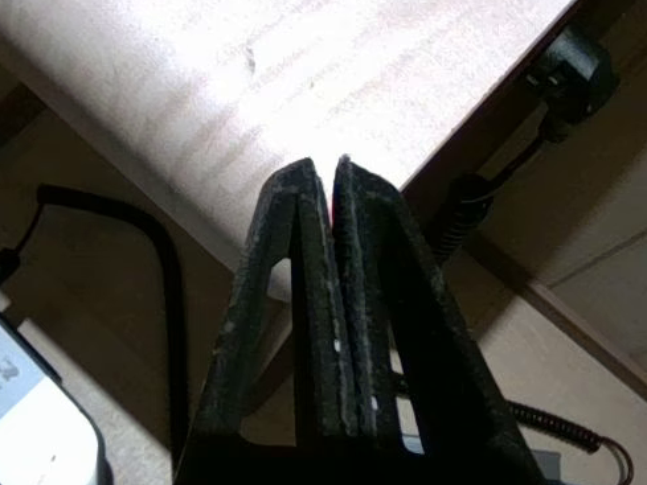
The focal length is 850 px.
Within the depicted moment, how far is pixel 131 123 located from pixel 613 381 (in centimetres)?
97.5

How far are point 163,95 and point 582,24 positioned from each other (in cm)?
18.1

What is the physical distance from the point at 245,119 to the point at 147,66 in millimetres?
41

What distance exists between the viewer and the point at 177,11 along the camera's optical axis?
30.2 cm

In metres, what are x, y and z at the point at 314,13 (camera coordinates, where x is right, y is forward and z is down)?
(-0.004, 0.310, -0.084)

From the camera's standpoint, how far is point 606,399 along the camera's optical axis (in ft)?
3.735

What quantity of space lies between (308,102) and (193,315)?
831 mm

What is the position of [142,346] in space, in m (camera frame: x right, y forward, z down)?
(-0.234, 1.084, 0.133)

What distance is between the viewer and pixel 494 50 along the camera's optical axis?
31.8 cm

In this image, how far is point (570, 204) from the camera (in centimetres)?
92.0

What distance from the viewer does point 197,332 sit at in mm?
1090

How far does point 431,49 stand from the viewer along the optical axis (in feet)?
1.028

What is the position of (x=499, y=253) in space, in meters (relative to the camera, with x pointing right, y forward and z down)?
(0.223, 1.118, 0.012)

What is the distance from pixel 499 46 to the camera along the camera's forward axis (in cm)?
31.9

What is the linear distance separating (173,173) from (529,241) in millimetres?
792

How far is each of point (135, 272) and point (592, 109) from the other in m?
0.834

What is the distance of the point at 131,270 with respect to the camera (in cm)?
111.3

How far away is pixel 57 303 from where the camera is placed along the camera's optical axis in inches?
42.31
